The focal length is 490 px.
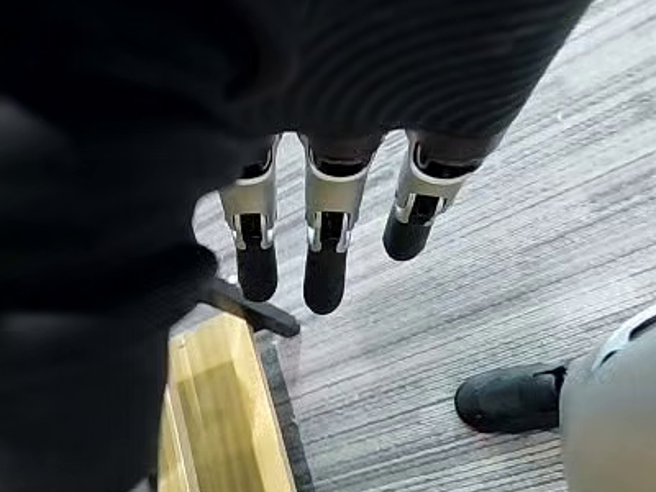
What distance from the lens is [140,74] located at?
1.62 inches

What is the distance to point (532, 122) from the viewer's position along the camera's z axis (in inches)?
23.15

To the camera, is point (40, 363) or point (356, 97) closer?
point (40, 363)

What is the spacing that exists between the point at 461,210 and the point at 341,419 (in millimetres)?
272

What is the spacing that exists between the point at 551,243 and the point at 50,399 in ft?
1.82

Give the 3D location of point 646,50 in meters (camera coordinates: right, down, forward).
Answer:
(0.324, -0.196, 0.571)

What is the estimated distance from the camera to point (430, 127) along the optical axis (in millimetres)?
83

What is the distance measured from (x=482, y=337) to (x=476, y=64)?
49.8 cm

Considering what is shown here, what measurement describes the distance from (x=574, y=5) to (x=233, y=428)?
19.25 inches

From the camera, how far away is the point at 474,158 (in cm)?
11.7

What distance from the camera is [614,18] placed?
59.4 cm

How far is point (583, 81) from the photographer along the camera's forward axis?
1.915ft

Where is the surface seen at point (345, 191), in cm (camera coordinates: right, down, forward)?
(0.4, -1.4, 13.8)

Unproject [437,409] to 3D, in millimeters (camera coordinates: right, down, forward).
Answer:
(117, 175, 522)

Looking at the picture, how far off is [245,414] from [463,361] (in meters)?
0.24

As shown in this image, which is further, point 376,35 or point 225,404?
point 225,404

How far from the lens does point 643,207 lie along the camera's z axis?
1.706 ft

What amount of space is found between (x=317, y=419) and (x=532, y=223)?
318mm

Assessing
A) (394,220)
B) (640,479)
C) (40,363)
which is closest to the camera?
(40,363)

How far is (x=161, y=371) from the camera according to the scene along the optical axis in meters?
0.06

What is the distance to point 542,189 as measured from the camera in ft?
1.84

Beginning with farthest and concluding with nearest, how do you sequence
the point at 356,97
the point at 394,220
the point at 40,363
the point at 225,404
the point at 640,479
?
1. the point at 225,404
2. the point at 394,220
3. the point at 640,479
4. the point at 356,97
5. the point at 40,363
